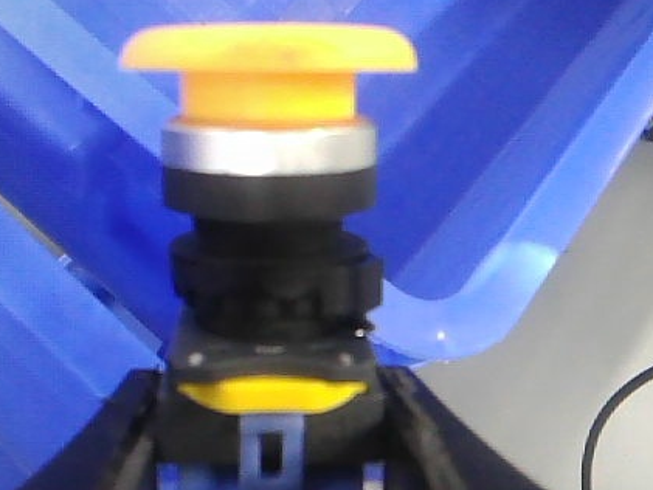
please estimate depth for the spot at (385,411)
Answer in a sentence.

The camera is separated from the spot at (385,411) by 108 millimeters.

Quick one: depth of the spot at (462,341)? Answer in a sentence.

Measured from the camera, the spot at (462,341) is 191 millimeters away.

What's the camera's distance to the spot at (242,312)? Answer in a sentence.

In camera coordinates, the spot at (242,312) has a depth of 102 millimeters.

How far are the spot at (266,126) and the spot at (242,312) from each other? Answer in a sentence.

distance from the spot at (266,126) to the spot at (242,312) is roughly 25 millimeters

